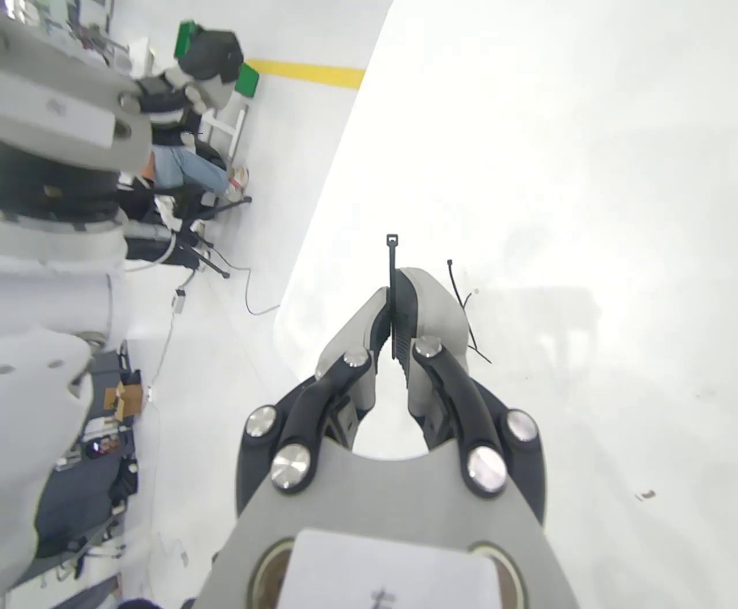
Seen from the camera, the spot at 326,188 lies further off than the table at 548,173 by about 18.5 centimeters.
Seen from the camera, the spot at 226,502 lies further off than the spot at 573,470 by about 167.8 centimeters.
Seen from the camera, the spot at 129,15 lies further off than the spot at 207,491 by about 178.8 centimeters.
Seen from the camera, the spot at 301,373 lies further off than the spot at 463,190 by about 14.0 centimeters.
